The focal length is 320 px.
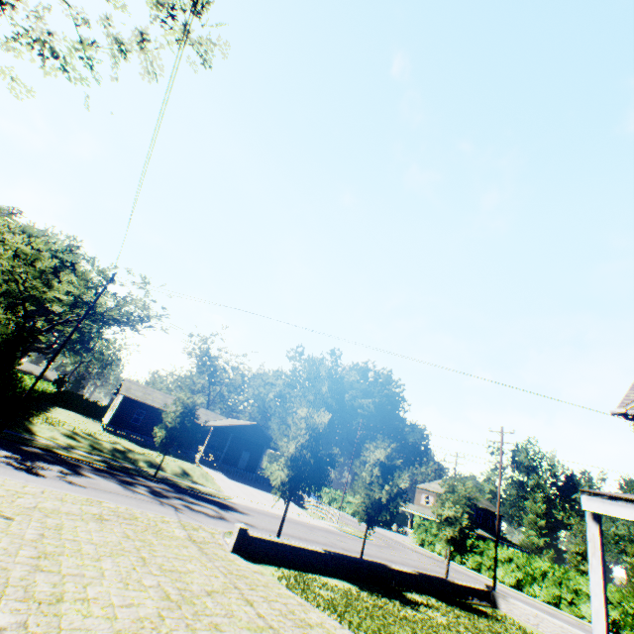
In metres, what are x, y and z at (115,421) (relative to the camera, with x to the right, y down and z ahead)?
(-23.29, 12.07, 36.62)

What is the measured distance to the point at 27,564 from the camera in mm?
5816

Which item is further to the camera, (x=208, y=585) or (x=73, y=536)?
(x=73, y=536)

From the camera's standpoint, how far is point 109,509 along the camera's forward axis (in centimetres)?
1219

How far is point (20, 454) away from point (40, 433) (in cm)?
942

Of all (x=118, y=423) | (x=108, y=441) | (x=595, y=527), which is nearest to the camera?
(x=595, y=527)

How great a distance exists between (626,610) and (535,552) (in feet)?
222

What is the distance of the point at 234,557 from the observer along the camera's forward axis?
1162 cm

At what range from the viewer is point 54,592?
506 centimetres

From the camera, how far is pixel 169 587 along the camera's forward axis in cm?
673

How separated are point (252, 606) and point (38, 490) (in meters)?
9.83

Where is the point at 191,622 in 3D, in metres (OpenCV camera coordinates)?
(-2.15, 5.24, 5.43)

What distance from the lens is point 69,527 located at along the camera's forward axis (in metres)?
9.09

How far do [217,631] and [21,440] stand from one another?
21.1 m

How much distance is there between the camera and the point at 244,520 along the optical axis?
19.3 m

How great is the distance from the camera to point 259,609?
7004 mm

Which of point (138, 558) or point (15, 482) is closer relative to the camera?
point (138, 558)

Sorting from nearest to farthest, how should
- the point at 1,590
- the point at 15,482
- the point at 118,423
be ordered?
the point at 1,590, the point at 15,482, the point at 118,423

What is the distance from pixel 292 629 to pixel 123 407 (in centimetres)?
3836

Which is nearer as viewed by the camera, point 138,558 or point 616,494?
point 616,494

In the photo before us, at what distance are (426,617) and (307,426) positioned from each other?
921cm

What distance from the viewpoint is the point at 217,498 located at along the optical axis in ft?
77.5

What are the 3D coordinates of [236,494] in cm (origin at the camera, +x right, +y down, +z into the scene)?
(-732, 1612, 2873)
